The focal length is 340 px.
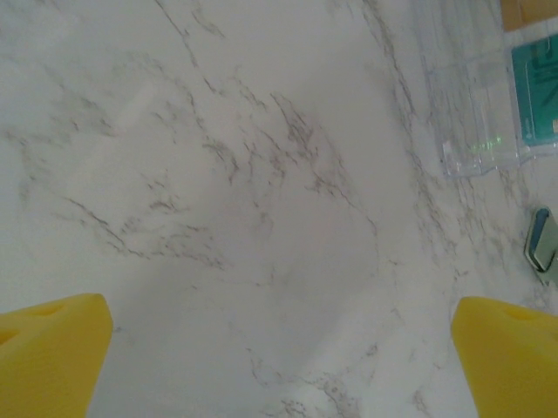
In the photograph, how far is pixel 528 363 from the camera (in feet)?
0.22

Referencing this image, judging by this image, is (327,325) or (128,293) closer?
(128,293)

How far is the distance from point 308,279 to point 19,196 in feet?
0.53

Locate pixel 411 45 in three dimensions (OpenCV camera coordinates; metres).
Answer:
(0.114, -0.137, 0.287)

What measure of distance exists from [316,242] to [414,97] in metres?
0.16

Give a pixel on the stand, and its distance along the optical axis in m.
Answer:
(475, 113), 0.351 m

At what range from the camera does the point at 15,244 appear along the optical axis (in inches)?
5.27

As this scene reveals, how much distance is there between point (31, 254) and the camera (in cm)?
13.7

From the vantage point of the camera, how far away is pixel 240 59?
0.19 m

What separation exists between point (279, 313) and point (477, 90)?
30.3cm

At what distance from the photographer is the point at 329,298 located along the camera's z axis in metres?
0.24

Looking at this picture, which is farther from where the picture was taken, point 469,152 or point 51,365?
point 469,152

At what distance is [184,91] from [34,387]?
0.14 meters

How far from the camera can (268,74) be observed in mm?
203

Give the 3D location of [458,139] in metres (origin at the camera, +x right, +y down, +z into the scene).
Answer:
(0.178, -0.067, 0.335)

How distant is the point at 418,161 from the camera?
0.30m

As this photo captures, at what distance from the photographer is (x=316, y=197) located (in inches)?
8.92

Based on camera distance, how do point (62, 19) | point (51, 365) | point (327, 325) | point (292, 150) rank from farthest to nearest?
point (327, 325) → point (292, 150) → point (62, 19) → point (51, 365)
